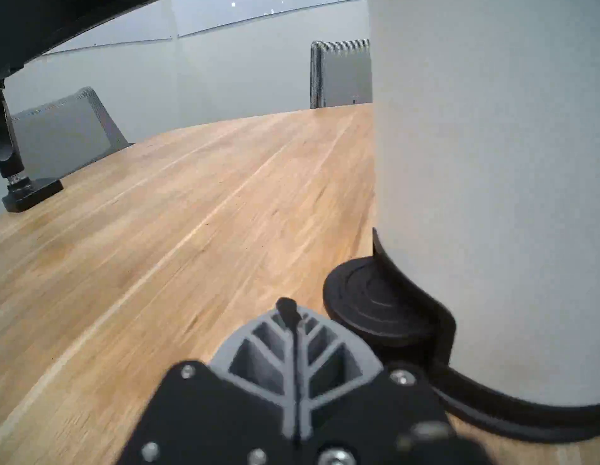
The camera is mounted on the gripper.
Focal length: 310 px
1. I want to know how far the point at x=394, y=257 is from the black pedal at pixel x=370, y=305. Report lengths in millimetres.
23 mm.
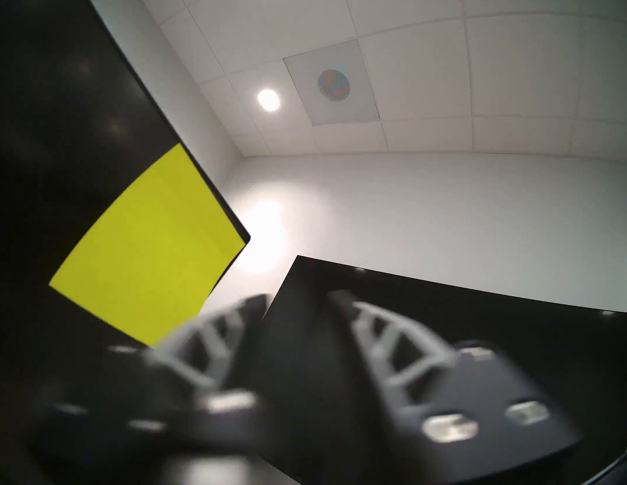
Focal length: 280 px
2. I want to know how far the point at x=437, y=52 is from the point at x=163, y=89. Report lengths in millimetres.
2234 mm.
